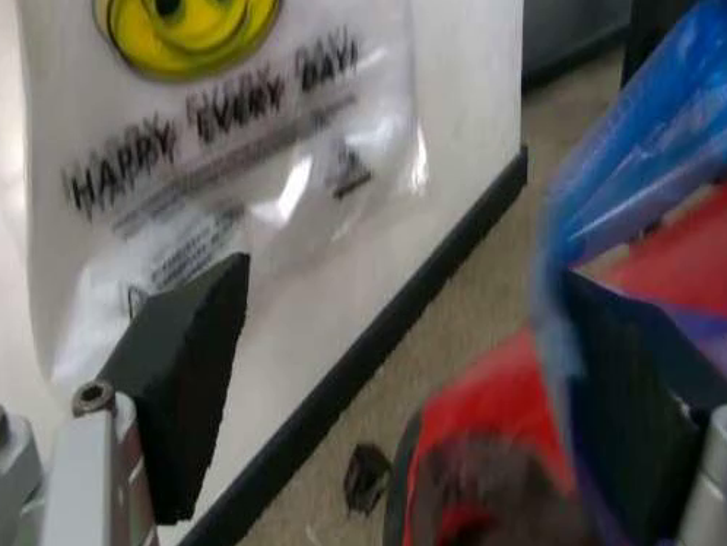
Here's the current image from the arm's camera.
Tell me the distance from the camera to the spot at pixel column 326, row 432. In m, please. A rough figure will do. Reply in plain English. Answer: From the viewpoint of this photo, the spot at pixel column 326, row 432 is 0.54 meters away.
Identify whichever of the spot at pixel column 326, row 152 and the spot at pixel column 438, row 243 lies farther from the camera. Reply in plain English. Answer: Comparing the spot at pixel column 438, row 243 and the spot at pixel column 326, row 152, the more distant object is the spot at pixel column 438, row 243.
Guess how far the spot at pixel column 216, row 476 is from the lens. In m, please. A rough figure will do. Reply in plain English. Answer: From where the picture was taken, the spot at pixel column 216, row 476 is about 0.44 meters away.
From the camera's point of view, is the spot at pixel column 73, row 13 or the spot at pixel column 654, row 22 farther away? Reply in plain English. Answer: Between the spot at pixel column 654, row 22 and the spot at pixel column 73, row 13, the greater distance from the camera belongs to the spot at pixel column 654, row 22.
